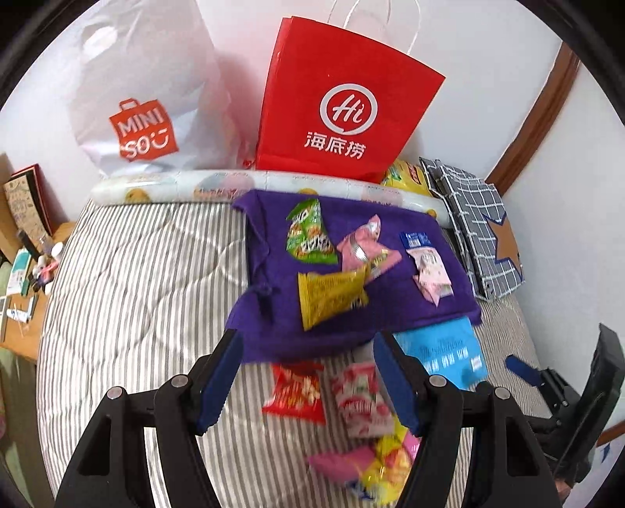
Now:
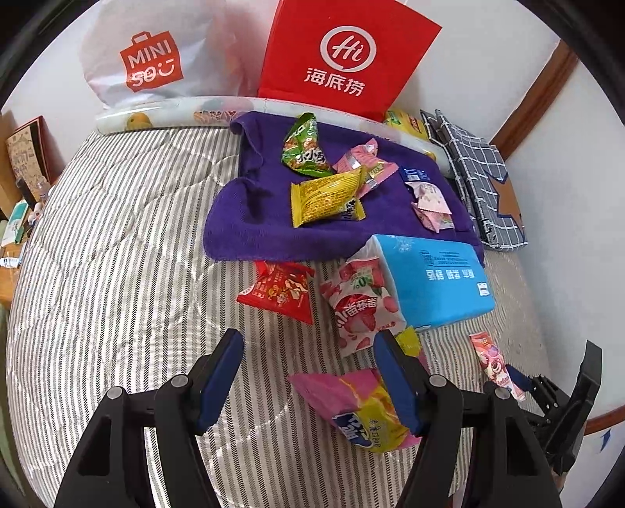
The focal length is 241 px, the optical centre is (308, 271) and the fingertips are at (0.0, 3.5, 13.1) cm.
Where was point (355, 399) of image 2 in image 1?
[359, 473]
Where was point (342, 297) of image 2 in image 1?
[345, 398]
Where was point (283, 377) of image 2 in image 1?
[303, 460]
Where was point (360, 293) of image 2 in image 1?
[363, 395]
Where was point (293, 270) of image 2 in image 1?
[306, 370]
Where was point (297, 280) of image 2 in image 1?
[311, 384]
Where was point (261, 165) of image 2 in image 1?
[268, 254]
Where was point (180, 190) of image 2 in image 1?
[190, 285]
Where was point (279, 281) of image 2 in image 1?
[296, 391]
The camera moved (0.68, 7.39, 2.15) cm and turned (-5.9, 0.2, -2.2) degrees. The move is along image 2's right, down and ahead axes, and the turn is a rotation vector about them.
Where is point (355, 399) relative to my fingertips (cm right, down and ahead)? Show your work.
Match in image 1: (359, 473)
Lens distortion: too large to triangulate
Depth by eye ≈ 13.3 cm
Right of the camera ≈ 2.9 cm
Down from the camera ≈ 8.0 cm
Offset = (right, down, depth) − fingertips = (2.9, 8.0, 13.3) − (0.0, 3.5, 13.1) = (2.9, 4.5, 0.2) cm
Between the fingers? no
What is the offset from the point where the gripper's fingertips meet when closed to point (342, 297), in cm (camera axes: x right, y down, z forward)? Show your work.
Match in image 1: (345, 398)
Lens distortion: too large to triangulate
Depth by eye ≈ 18.4 cm
Right of the camera = (x − centre x) × depth / focal length = (342 − 308) × 18.4 / 241 = 2.6 cm
Down from the camera = (y − centre y) × depth / focal length = (297 − 271) × 18.4 / 241 = 2.0 cm
Offset = (right, down, depth) − fingertips = (2.6, 2.0, 18.4) − (0.0, 3.5, 13.1) = (2.6, -1.5, 5.3) cm
Between the fingers? no
